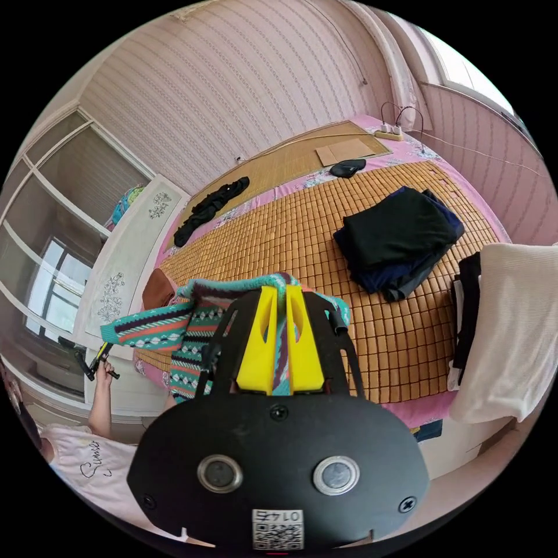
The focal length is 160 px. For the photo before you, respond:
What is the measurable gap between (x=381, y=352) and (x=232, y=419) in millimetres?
421

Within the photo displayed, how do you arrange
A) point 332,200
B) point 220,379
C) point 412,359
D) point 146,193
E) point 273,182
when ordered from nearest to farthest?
1. point 220,379
2. point 412,359
3. point 332,200
4. point 273,182
5. point 146,193

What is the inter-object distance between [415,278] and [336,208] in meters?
0.410

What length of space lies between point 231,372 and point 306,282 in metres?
0.481

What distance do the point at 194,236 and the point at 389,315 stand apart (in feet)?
4.393

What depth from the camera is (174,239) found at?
1391 mm

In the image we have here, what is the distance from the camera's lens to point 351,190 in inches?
23.68

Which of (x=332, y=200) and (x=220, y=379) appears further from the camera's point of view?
(x=332, y=200)

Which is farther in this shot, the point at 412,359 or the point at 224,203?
the point at 224,203

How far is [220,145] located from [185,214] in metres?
0.888

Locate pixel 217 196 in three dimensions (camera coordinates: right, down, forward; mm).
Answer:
(-519, -719, 1157)

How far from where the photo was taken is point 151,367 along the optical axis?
77.4cm

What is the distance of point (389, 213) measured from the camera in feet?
1.243

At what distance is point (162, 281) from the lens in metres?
0.859

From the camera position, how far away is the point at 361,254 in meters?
0.383

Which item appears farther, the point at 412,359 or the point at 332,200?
the point at 332,200

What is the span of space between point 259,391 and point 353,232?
451 mm

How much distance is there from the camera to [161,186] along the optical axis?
151.2 cm

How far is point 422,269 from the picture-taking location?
327 millimetres

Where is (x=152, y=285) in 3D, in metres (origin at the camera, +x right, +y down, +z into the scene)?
(-0.837, 0.008, 0.870)

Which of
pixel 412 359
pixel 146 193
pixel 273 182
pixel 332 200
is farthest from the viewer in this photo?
pixel 146 193

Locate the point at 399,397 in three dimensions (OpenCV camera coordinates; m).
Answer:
(0.283, 0.271, 0.269)

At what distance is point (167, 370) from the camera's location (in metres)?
0.677
